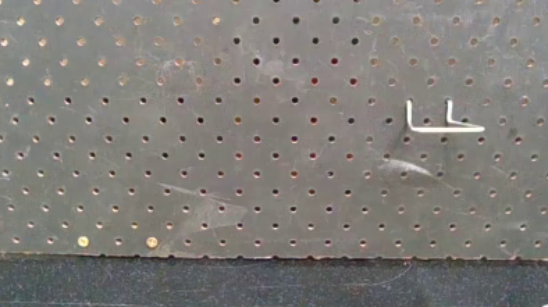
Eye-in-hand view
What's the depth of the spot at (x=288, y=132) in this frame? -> 31.4 cm.
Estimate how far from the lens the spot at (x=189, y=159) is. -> Depth: 31.8 cm.
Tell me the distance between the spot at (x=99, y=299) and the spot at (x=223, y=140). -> It comes to 13.8 cm.
